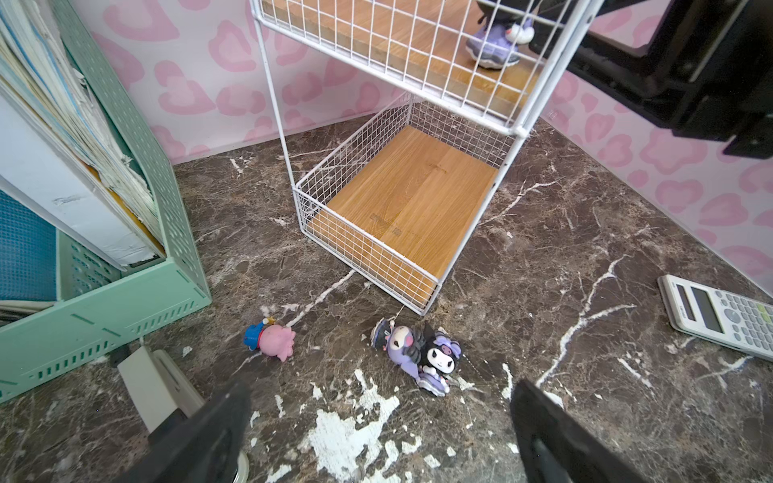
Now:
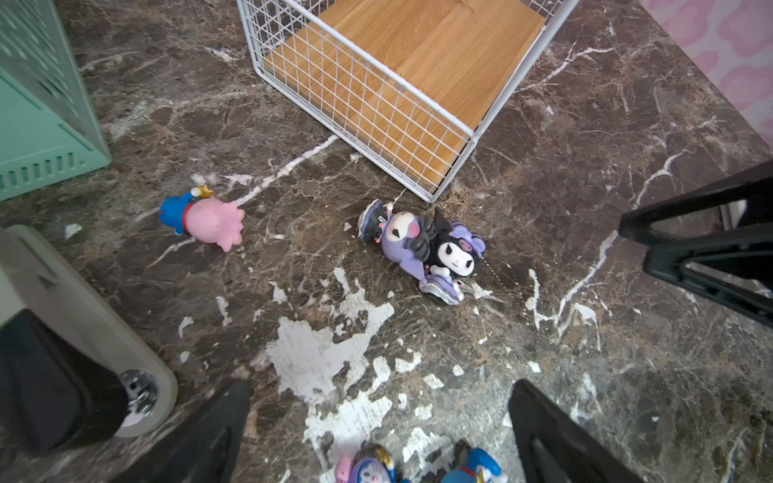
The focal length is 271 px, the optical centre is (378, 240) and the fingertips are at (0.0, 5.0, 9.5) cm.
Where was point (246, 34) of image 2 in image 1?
[296, 207]
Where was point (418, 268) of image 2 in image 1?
[414, 369]
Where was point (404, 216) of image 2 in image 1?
[402, 330]
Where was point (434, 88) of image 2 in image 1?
[420, 230]
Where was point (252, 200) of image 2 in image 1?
[299, 321]
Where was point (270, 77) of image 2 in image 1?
[310, 234]
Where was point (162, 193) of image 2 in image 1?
[242, 321]
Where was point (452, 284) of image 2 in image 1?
[439, 380]
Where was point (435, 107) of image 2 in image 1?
[412, 267]
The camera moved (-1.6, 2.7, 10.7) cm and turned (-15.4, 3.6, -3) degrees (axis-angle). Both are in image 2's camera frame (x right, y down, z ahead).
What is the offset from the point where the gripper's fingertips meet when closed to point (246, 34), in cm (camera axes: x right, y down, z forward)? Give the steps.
Same point in image 1: (296, 207)
Lens distortion: small, but non-square pixels can throw off triangulation
Estimated depth ≈ 21.9 cm
Right of the camera ≈ -10.6 cm
Down from the camera ≈ -15.6 cm
Offset = (right, down, depth) - fingertips = (-10.6, -15.6, 21.9) - (0.0, 5.0, 9.5) = (-10.6, -20.6, 12.4) cm
Would the fingertips close on that exact spot? no
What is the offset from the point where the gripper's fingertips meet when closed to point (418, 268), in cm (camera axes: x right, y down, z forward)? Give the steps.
Same point in image 1: (414, 369)
Lens distortion: small
Without the rotation = (414, 369) rotated by (15.4, -3.6, 3) degrees = (390, 289)
Shift in x = 390 - 418 = -28 px
Pixels from centre = 390 - 378 = 12 px
Depth = (focal length · move right - pixels from centre · move ahead) / shift = (271 · (-1.6) - 12 · 10.7) / (-28) = (-433.6 - 128.4) / (-28) = -562 / (-28) = 20.1 cm
Right of the camera = (x - centre x) · depth / focal length = (418 - 378) · 20.1 / 271 = 3.0 cm
Down from the camera = (y - centre y) · depth / focal length = (268 - 240) · 20.1 / 271 = 2.1 cm
Offset = (right, down, depth) - fingertips = (3.0, 2.1, 20.1) - (0.0, 5.0, 9.5) = (3.0, -2.9, 10.6) cm
Would the fingertips close on that exact spot? no
